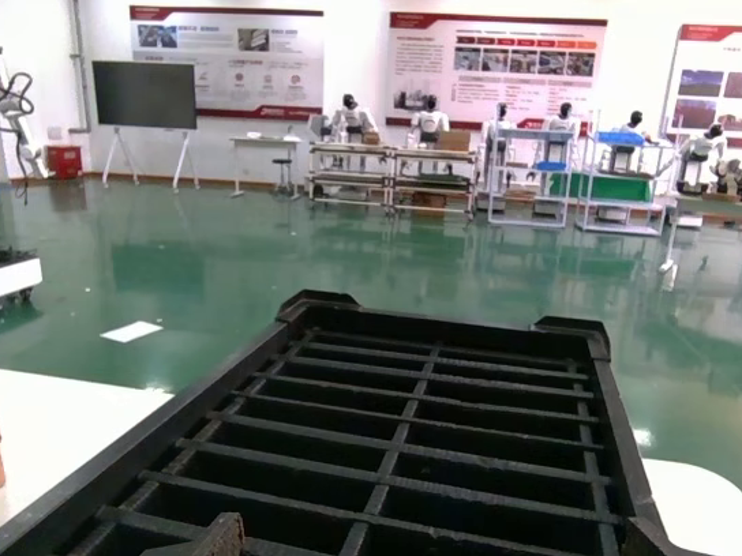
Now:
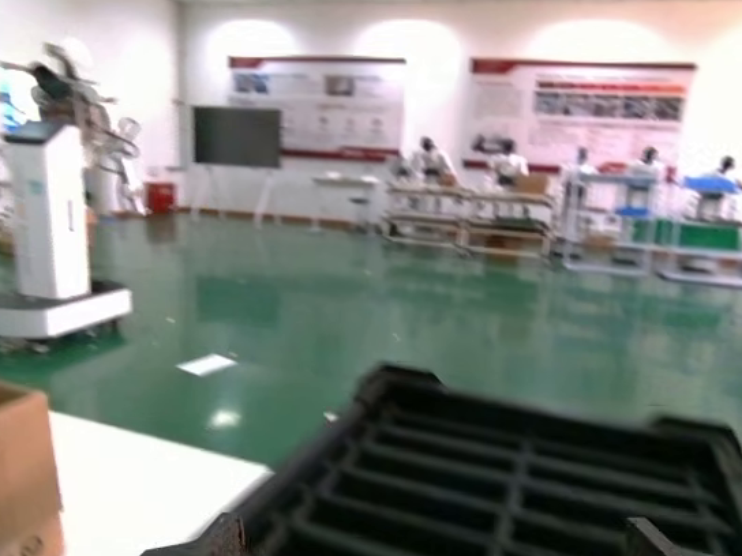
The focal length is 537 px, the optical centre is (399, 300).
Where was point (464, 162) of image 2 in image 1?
[387, 120]
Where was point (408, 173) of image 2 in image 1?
[331, 132]
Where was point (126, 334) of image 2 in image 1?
[39, 306]
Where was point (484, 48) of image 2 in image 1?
[404, 1]
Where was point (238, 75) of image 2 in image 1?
[142, 27]
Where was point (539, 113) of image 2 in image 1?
[460, 69]
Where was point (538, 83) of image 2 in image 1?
[458, 38]
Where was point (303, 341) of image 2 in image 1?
[232, 303]
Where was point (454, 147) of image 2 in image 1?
[377, 105]
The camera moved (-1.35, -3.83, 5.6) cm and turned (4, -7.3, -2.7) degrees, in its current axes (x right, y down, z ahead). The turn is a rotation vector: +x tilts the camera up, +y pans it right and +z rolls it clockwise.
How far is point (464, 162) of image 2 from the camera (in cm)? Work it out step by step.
In image 1: (387, 120)
Lens distortion: small
Corrected for the turn = (387, 120) rotated by (-4, 7.3, 2.7) degrees = (463, 161)
Shift in x = 463 - 464 = -1 px, too small to triangulate
Estimated depth: about 723.1 cm
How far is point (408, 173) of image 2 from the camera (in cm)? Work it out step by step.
In image 1: (331, 132)
Lens distortion: small
Corrected for the turn = (331, 132) rotated by (-4, 7.3, 2.7) degrees = (407, 172)
Shift in x = 407 - 408 = -1 px, too small to triangulate
Estimated depth: about 699.3 cm
